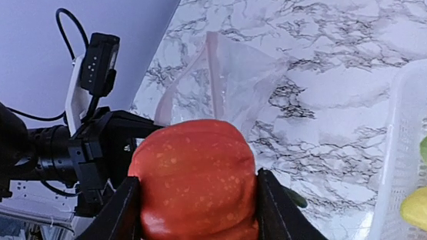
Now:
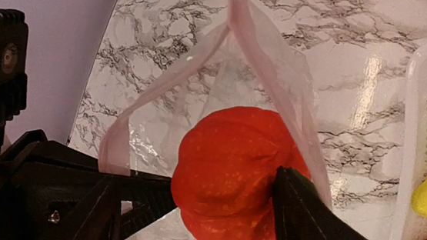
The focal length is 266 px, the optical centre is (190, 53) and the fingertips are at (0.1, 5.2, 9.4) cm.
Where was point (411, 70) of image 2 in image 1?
[395, 85]
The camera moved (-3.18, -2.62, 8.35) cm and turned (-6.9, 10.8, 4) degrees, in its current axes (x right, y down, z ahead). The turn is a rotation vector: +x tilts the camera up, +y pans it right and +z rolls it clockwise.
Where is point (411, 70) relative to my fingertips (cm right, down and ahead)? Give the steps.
In image 1: (395, 85)
Lens distortion: too large to triangulate
Depth ≈ 19.8 cm
Right of the camera ≈ 21.7 cm
Down from the camera ≈ 1.7 cm
From the fingertips = (right, down, depth) - fingertips = (21.7, 1.7, 19.8) - (0.1, 5.2, 9.4) = (21.6, -3.5, 10.4) cm
Between the fingers? no
